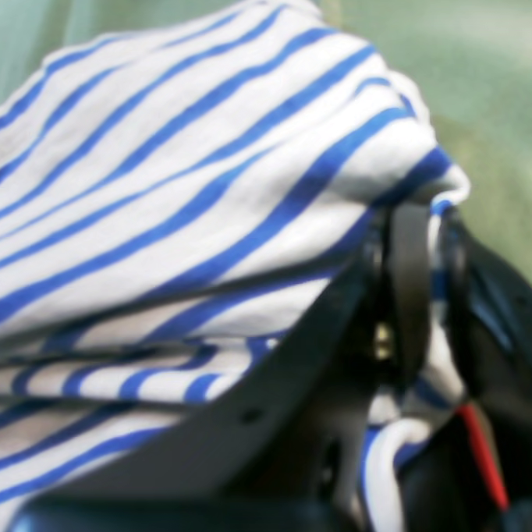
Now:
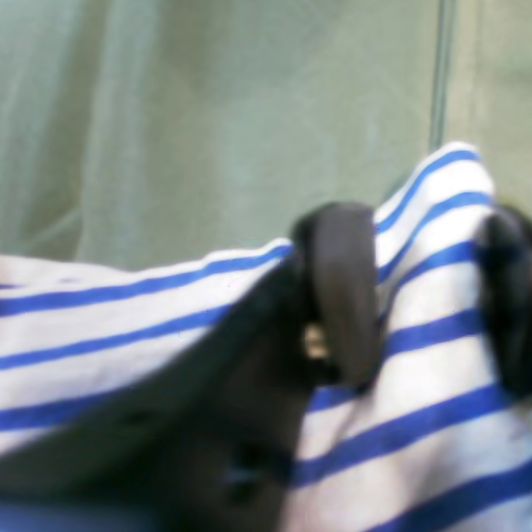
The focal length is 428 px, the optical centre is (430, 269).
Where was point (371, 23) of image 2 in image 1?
out of view
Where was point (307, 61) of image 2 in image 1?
out of view
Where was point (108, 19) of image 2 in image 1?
out of view
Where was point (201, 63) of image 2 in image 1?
out of view
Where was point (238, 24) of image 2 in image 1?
out of view
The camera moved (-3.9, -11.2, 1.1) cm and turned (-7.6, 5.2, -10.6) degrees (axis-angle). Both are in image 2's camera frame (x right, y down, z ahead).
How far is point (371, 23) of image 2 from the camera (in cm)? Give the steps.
Same point in image 1: out of view, so can't triangulate
Estimated depth ≈ 15.5 cm
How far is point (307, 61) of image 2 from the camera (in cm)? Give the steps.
Same point in image 1: out of view, so can't triangulate
Estimated depth ≈ 15.5 cm
